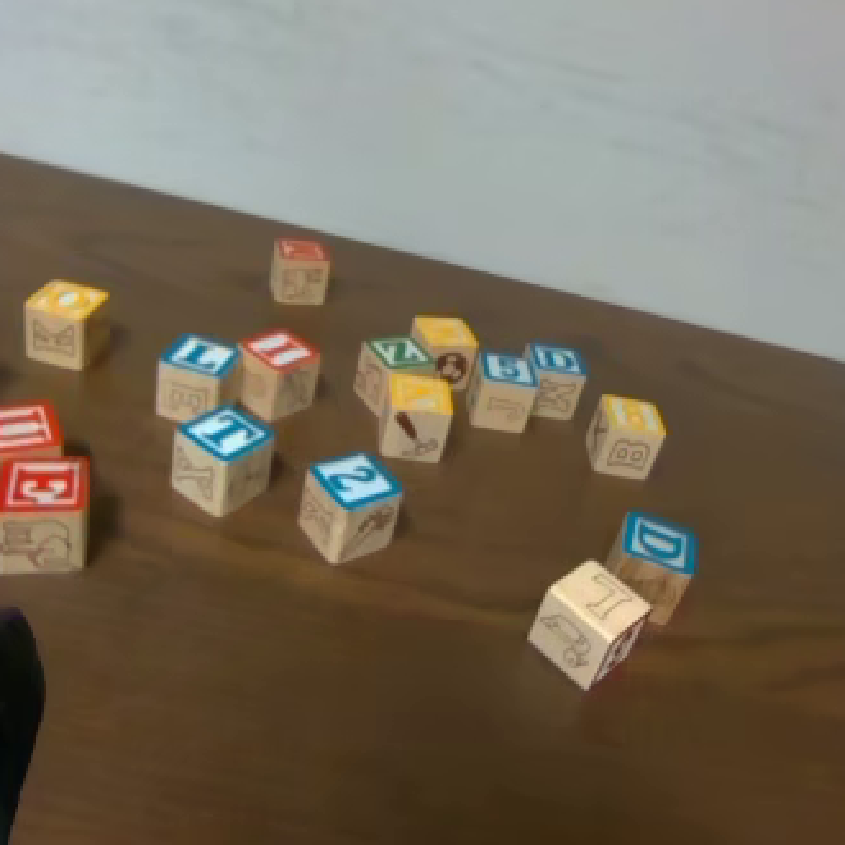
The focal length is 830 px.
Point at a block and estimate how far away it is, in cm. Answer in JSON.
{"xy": [592, 615], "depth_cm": 30.6}
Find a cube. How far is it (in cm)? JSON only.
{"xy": [352, 490], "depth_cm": 33.3}
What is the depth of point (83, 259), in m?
0.502
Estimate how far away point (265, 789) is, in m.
0.253
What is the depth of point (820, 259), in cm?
60.8
